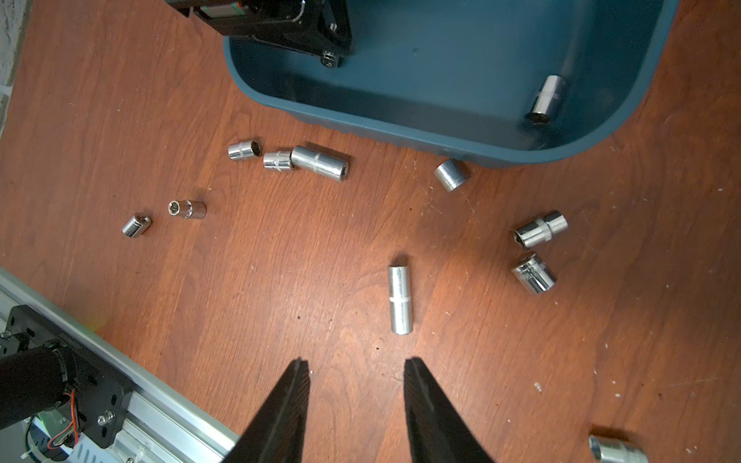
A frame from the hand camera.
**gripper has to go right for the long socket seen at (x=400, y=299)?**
Yep.

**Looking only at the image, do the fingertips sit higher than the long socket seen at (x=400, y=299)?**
Nope.

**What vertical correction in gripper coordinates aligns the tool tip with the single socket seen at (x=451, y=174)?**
Shift 1.5 inches up.

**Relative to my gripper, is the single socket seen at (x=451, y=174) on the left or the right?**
Should be right.

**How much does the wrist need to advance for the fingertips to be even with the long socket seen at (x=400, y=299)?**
Around 3.6 inches forward.

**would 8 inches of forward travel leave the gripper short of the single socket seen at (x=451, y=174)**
Nope.

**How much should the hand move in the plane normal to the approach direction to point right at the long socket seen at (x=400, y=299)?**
It's 1.1 inches right and 1.7 inches down in the gripper's frame.

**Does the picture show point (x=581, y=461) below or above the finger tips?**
Point (x=581, y=461) appears below the finger tips in the picture.

